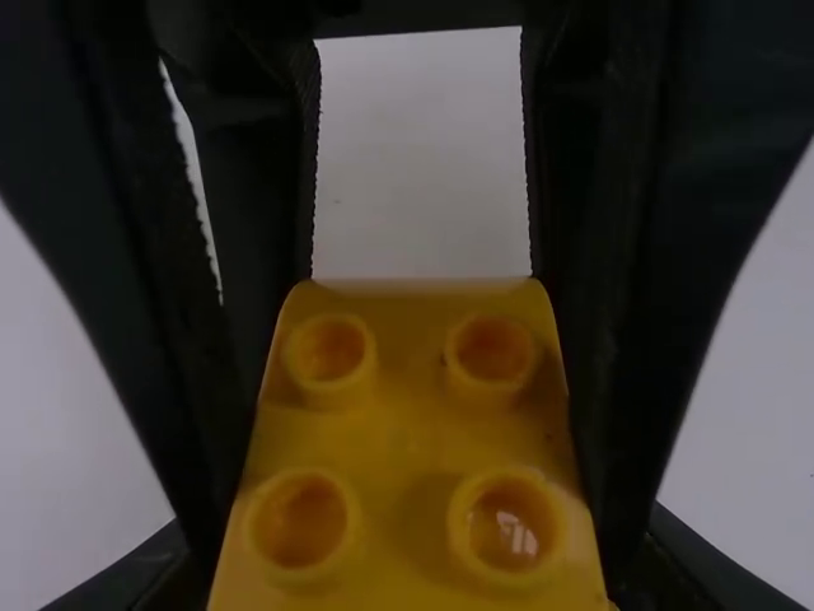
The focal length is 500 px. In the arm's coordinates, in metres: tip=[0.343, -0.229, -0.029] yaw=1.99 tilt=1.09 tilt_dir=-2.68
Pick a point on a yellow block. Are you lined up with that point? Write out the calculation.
Yellow block: pixel (411, 483)
Where the gripper would land if it went straight down: (420, 490)
Offset right in the picture ≈ 0.002 m
Offset up in the picture ≈ -0.011 m
Picture right, in the arm's axes = (cos(yaw), sin(yaw)) = (cos(1.99), sin(1.99)) = (-0.407, 0.913)
Picture up, in the arm's axes = (-sin(yaw), cos(yaw)) = (-0.913, -0.407)
Move = offset right × picture right + offset up × picture up = 0.002 × (-0.407, 0.913) + (-0.011) × (-0.913, -0.407) = (0.009, 0.006) m
New position = tip + move = (0.343, -0.229) + (0.009, 0.006) = (0.352, -0.223) m
Distance to move = √(0.009² + 0.006²) = 0.011 m
Lined up (within 0.02 m)? 0.011 < 0.02, so yes
